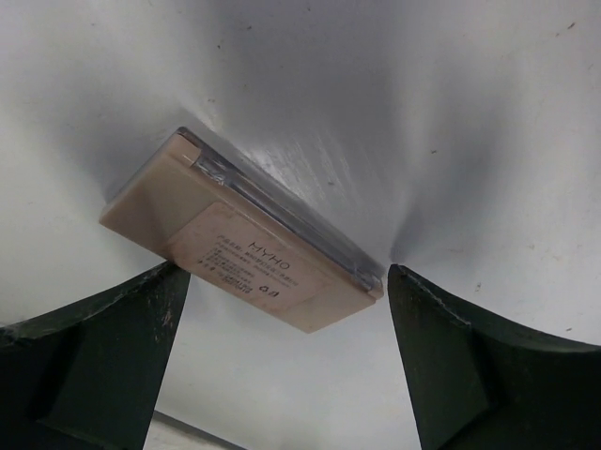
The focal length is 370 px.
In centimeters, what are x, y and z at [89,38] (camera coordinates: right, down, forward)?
(-5.3, -4.7, 9.1)

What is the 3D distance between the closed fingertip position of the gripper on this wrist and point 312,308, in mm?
27

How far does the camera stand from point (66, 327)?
7.8 centimetres

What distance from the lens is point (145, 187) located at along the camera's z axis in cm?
11.5

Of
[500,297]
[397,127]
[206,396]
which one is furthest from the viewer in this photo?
[206,396]

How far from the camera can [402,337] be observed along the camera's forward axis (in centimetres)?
12.6

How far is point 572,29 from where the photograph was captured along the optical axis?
0.092 metres

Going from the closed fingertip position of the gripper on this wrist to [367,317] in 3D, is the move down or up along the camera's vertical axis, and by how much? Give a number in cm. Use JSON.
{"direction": "down", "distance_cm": 2.9}

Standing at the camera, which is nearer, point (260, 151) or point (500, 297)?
point (260, 151)

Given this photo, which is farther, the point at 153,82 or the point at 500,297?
the point at 500,297

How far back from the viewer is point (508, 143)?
0.116 metres

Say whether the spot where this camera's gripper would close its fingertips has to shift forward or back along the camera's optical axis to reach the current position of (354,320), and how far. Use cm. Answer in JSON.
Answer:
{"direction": "forward", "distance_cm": 4.0}

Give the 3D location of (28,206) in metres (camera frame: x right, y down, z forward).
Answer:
(-0.097, -0.008, 0.130)

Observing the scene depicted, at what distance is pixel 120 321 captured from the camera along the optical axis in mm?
96

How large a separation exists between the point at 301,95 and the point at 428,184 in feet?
0.180

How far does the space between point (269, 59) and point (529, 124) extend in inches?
3.15

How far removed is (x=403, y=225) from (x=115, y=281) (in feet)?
0.412

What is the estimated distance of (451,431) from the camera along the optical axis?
0.086 meters

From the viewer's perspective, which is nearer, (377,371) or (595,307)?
(595,307)

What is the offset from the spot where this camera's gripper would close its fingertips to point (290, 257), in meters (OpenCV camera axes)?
(0.002, -0.006, -0.010)

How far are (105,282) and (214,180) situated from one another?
3.30 inches

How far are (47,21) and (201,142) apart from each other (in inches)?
1.81

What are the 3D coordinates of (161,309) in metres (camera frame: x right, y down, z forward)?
(-0.047, 0.027, 0.124)

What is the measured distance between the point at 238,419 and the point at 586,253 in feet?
0.868

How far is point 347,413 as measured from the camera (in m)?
0.292

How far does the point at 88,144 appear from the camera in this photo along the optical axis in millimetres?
113

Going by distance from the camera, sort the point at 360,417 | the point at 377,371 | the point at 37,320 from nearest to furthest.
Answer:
the point at 37,320
the point at 377,371
the point at 360,417
